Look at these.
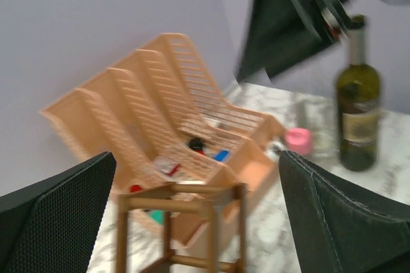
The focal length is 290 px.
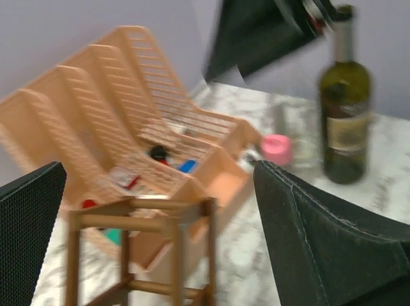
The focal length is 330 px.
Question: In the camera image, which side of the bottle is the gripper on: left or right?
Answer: left

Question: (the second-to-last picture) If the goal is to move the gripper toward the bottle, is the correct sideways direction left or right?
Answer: right

